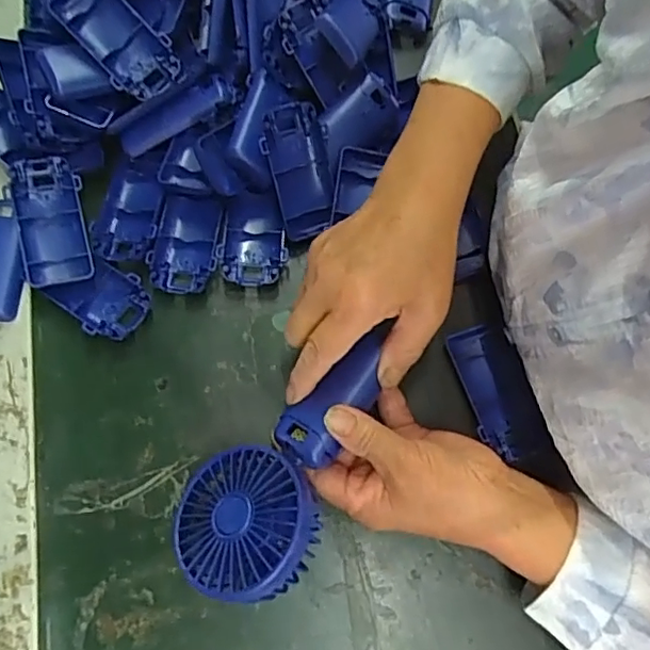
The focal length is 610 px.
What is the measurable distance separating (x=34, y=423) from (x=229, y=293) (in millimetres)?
160

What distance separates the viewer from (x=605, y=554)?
0.341 m

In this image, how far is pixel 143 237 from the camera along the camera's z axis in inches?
17.33

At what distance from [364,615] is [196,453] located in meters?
0.153

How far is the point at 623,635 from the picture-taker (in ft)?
1.069

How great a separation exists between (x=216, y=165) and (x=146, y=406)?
6.87 inches

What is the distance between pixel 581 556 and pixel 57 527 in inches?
12.72

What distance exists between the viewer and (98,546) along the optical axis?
1.304ft

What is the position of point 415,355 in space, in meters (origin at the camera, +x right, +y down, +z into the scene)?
(0.054, 0.018, 0.366)

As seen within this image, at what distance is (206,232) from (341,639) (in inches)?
11.96

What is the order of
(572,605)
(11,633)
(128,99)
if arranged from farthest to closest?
(128,99) > (11,633) > (572,605)

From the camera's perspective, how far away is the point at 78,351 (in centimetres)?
43.1

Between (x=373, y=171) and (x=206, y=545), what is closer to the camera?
(x=206, y=545)

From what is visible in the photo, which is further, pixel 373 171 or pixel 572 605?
pixel 373 171

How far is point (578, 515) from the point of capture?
35.6 cm

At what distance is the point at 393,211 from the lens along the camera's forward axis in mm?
346

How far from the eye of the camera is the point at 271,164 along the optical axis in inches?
16.86

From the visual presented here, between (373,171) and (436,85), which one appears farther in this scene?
(373,171)

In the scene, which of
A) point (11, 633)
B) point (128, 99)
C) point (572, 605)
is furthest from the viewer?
point (128, 99)

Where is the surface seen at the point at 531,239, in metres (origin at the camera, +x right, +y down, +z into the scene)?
(0.111, -0.046, 0.330)

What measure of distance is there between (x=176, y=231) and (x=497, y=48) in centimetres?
25.7

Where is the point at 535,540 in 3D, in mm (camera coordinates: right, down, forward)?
(118, 121, 342)

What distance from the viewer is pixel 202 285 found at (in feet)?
1.434
